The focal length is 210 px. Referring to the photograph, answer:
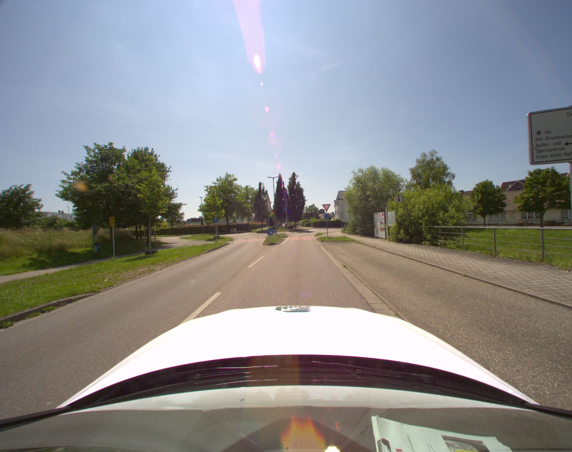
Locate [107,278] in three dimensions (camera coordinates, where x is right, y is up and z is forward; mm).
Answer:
(-6671, -1939, 7836)

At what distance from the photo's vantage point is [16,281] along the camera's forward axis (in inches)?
362

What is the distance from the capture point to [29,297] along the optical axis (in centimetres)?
547

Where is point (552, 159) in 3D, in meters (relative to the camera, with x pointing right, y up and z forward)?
(6.04, 1.47, 4.93)

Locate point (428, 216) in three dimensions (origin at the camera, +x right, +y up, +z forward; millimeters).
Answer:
(7585, 443, 11747)

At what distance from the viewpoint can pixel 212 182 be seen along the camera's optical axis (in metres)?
51.7

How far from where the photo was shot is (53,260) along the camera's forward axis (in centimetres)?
1643

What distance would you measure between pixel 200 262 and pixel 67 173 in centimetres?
1761

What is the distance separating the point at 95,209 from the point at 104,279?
15138mm

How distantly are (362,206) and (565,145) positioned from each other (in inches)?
627

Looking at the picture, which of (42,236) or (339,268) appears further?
(42,236)

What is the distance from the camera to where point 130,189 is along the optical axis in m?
19.3

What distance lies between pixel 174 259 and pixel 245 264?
211 inches

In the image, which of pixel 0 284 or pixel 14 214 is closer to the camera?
pixel 0 284

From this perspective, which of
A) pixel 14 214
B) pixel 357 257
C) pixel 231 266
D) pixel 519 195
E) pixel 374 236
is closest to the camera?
pixel 231 266

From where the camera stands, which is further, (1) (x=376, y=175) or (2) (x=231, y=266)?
(1) (x=376, y=175)

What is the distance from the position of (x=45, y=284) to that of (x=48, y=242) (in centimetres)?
1746

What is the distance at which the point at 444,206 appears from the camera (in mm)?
12319

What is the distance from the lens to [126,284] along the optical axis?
6.71m

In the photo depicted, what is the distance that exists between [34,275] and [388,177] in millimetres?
25004

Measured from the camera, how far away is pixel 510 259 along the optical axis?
671cm

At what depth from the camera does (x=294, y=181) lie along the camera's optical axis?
43239 mm

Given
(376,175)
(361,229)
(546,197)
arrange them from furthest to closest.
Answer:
(546,197) → (361,229) → (376,175)
